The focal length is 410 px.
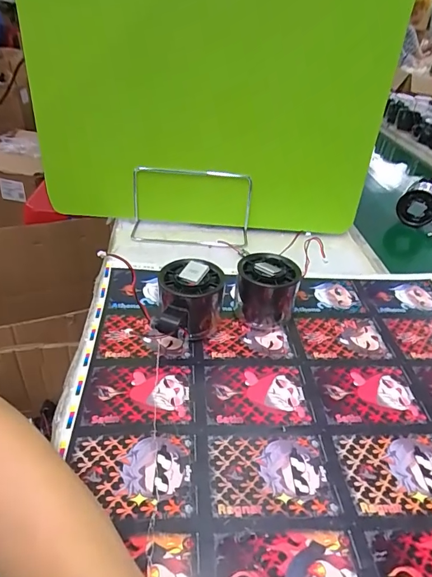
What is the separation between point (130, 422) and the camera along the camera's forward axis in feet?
0.97

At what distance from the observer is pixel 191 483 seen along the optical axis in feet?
0.85

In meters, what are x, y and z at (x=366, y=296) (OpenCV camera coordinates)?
(0.161, 0.009, 0.440)

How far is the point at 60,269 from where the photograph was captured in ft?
3.39

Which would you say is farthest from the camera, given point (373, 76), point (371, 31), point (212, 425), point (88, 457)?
point (373, 76)

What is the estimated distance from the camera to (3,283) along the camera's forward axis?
1005 mm

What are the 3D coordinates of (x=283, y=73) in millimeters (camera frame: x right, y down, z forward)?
(53, -168, 320)

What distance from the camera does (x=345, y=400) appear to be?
1.068 feet

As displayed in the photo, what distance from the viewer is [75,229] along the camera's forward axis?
1.02 metres

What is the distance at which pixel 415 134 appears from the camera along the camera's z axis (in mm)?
1023

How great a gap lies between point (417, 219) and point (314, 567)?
54.6cm

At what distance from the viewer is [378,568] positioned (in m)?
0.23

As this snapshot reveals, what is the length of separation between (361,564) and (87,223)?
0.93 metres

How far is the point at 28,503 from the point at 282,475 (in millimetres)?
156

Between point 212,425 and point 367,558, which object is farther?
point 212,425

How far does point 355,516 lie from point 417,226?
0.51 metres

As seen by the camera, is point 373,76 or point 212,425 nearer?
point 212,425

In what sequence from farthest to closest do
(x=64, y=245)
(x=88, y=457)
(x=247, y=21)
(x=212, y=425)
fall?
(x=64, y=245), (x=212, y=425), (x=88, y=457), (x=247, y=21)

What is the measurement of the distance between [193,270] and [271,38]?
18.2 cm

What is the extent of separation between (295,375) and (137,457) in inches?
5.67

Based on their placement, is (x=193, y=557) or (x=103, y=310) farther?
(x=103, y=310)

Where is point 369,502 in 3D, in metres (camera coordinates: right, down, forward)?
(0.099, 0.137, 0.263)

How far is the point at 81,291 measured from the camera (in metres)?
1.05
